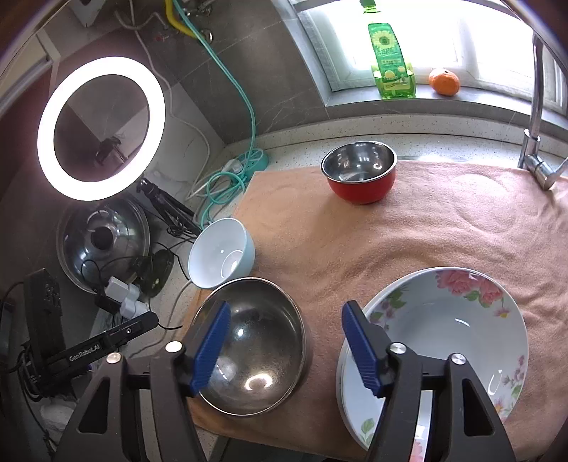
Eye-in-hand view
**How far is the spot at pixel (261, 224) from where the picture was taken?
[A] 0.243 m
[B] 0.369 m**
B

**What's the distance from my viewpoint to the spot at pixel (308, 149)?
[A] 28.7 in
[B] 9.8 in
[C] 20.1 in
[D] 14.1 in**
C

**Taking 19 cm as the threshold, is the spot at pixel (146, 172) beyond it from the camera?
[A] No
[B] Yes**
B

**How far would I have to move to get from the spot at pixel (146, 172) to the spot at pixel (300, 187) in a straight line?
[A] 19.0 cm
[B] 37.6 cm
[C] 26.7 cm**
B

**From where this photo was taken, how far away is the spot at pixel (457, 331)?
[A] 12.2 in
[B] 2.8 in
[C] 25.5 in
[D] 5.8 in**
D

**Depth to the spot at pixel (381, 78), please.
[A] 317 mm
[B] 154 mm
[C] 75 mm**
A

